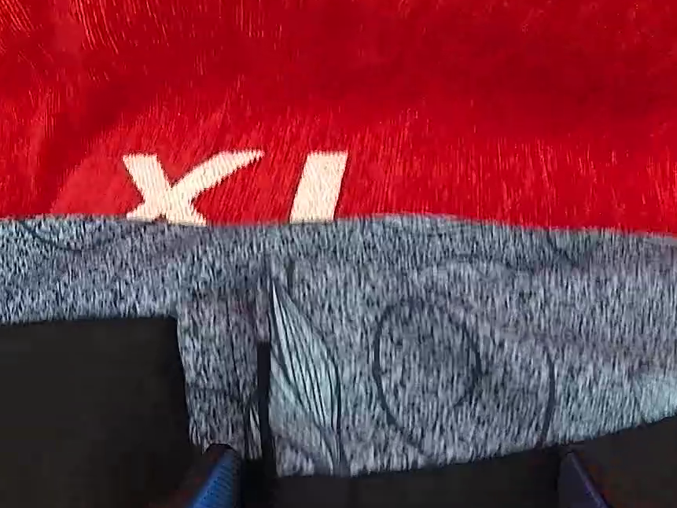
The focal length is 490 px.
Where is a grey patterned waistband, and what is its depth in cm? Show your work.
Pixel: (424, 340)
Edge pixels: (291, 473), (292, 225)
Apparent size = √((292 - 291)² + (473 - 225)²) = 248 px
True size ≈ 6.8 cm
Depth = focal length × true size / apparent size = 490 × 6.8 / 248 = 13.4 cm
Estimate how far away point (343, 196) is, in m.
0.173
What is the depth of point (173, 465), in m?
0.115
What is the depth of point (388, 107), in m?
0.175
